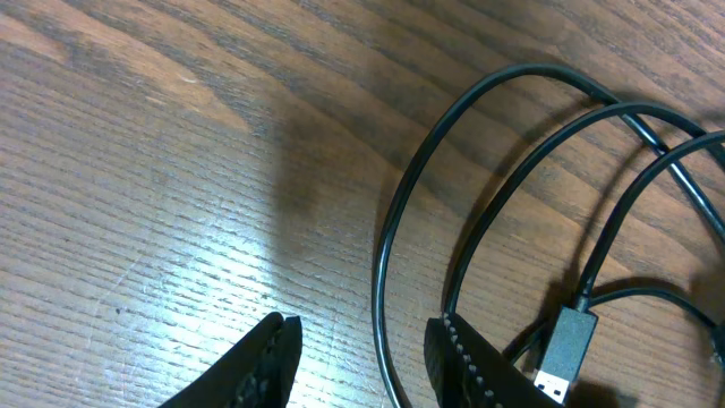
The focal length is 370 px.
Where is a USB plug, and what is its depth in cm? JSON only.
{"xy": [563, 354], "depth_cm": 14.1}
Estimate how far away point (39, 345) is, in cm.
12.6
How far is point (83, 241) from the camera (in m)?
0.123
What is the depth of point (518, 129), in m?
0.135
